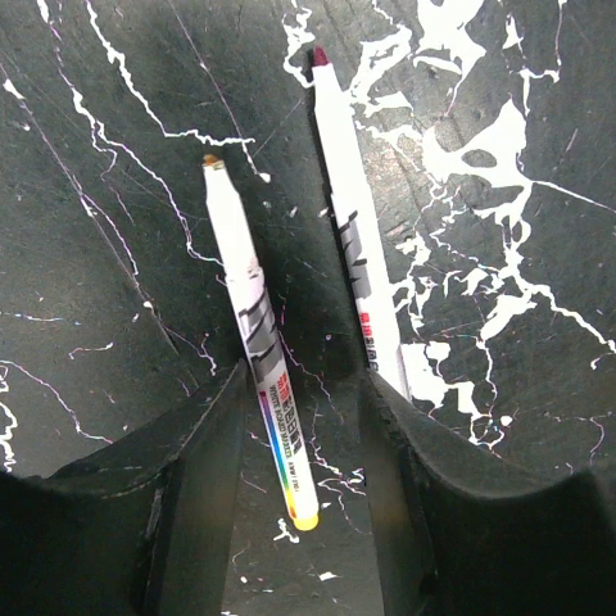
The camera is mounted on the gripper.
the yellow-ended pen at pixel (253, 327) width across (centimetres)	1.0
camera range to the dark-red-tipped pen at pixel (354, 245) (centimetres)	12.8
